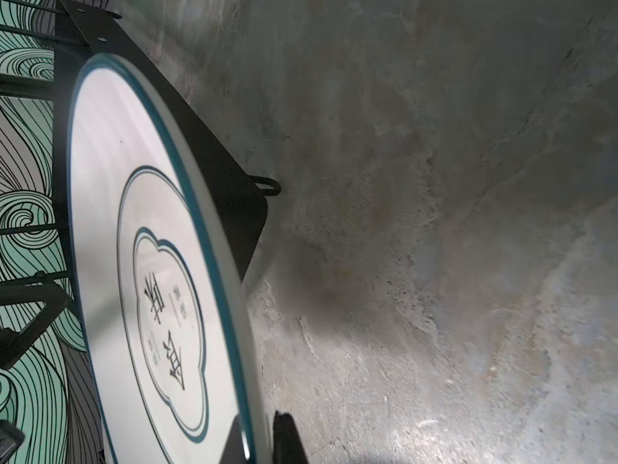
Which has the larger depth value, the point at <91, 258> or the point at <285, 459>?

the point at <91, 258>

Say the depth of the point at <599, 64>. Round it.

13 cm

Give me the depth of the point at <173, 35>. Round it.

33 cm

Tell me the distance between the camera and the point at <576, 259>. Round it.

14 cm

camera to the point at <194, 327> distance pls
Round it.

14 cm

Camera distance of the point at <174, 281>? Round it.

15 cm

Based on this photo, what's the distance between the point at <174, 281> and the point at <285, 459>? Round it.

9 cm

